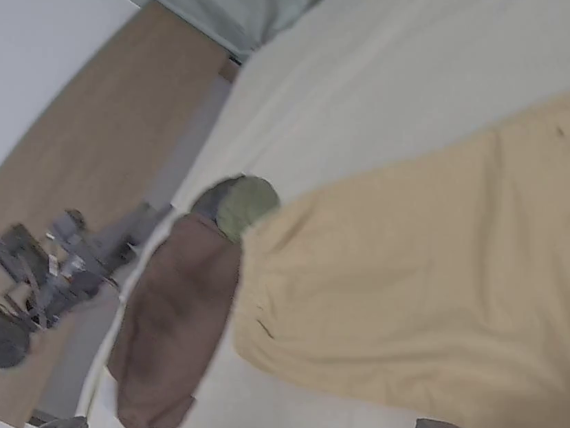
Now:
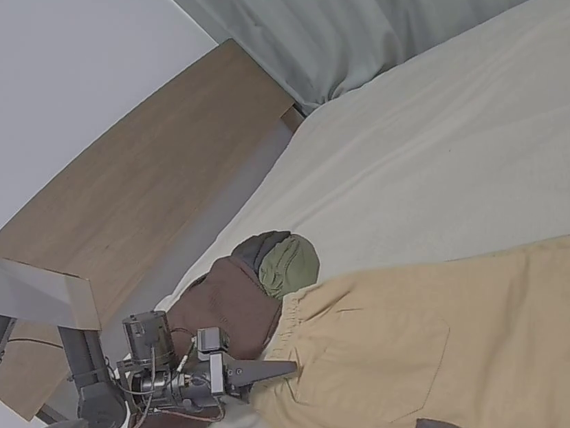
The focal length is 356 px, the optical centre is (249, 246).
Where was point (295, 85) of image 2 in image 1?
[226, 35]
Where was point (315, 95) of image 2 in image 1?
[249, 41]
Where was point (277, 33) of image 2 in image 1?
out of view
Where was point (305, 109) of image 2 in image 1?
[241, 58]
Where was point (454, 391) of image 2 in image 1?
[449, 288]
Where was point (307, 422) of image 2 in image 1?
[295, 357]
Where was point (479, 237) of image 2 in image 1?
[441, 129]
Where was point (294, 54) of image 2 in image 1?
[220, 2]
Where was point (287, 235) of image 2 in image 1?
[240, 178]
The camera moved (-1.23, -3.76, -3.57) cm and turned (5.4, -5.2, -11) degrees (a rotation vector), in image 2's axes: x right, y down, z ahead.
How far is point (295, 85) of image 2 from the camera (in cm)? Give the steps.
Same point in image 1: (226, 35)
Lens distortion: too large to triangulate
Depth by eye ≈ 141.2 cm
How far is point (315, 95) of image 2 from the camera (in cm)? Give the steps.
Same point in image 1: (249, 41)
Lens distortion: too large to triangulate
Depth by eye ≈ 140.1 cm
